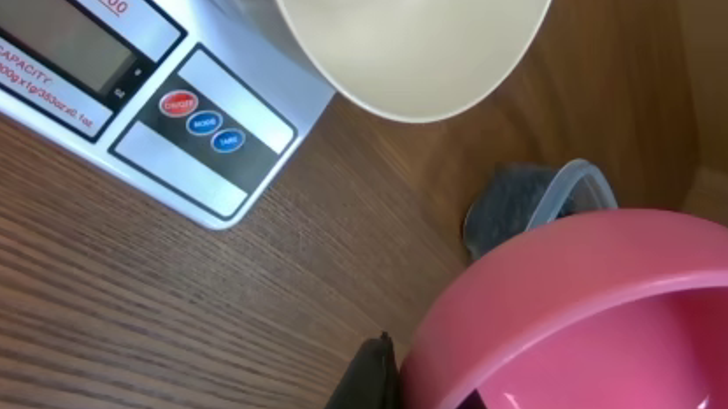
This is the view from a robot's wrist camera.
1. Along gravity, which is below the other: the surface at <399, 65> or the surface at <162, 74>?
The surface at <162, 74>.
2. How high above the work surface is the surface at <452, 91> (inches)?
3.7 inches.
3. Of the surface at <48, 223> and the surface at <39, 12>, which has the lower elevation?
The surface at <48, 223>.
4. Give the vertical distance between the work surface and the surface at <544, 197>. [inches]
2.5 inches.
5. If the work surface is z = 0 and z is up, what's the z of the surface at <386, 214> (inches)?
0.0 inches.
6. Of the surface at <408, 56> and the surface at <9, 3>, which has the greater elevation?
The surface at <408, 56>.
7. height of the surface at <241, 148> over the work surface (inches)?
0.8 inches.
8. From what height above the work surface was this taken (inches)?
9.5 inches.
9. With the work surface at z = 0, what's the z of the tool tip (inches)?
7.5 inches.
